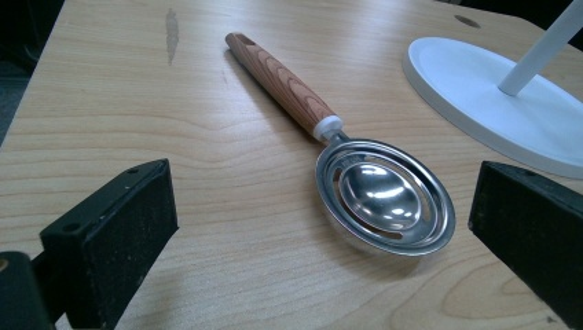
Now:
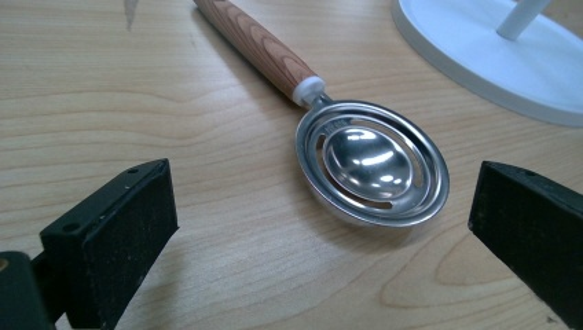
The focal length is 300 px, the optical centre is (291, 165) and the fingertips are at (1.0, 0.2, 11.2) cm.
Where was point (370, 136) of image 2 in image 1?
[382, 172]
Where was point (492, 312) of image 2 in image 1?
out of view
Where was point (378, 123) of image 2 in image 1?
[390, 161]
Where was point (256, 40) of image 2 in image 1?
[282, 81]
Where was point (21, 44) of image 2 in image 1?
[79, 71]
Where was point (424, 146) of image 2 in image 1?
[431, 184]
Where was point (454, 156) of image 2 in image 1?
[459, 196]
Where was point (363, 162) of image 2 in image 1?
[376, 196]
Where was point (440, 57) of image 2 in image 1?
[447, 106]
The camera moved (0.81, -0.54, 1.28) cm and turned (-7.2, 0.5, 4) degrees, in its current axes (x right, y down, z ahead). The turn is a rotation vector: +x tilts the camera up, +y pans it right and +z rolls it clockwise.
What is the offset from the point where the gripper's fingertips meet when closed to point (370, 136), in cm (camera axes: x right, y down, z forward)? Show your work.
In image 1: (382, 172)
Lens distortion: small
With the camera's turn undone = (382, 172) rotated by (7.2, -0.5, -4) degrees = (379, 128)
Disparity in x = 379 - 370 = 9 px, too small to triangulate
Estimated depth ~ 14.6 cm
Right of the camera = (x - centre x) * depth / focal length = (370 - 291) * 14.6 / 300 = 3.8 cm
Down from the camera = (y - centre y) * depth / focal length = (136 - 165) * 14.6 / 300 = -1.4 cm
Offset = (right, down, depth) - fingertips = (3.8, -1.4, 14.6) - (1.0, 0.2, 11.2) = (2.8, -1.6, 3.4) cm
Between the fingers? no
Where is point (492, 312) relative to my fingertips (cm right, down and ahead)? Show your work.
In image 1: out of view, so can't triangulate
Estimated depth ~ 11.8 cm
Right of the camera ~ 8.0 cm
Down from the camera ~ 5.9 cm
Offset = (right, down, depth) - fingertips = (8.0, 5.9, 11.8) - (1.0, 0.2, 11.2) = (7.0, 5.7, 0.6) cm
Between the fingers? no
